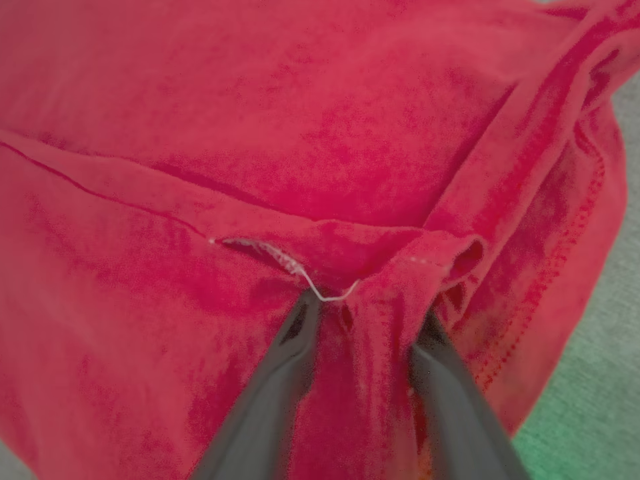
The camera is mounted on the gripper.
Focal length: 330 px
distance from camera to pixel <91, 215>? Answer: 13.7 cm.
distance from camera to pixel <131, 26>? Answer: 15.4 cm.
distance from camera to pixel <225, 55>? Answer: 14.0 cm.
distance from camera to pixel <79, 279>? Answer: 13.2 cm.
distance from camera to pixel <5, 364>? Answer: 13.6 cm.
distance from camera to pixel <566, 371>? Answer: 8.2 cm.
Please tell me the depth of pixel <634, 408> as seen from the camera. Answer: 7.8 cm.
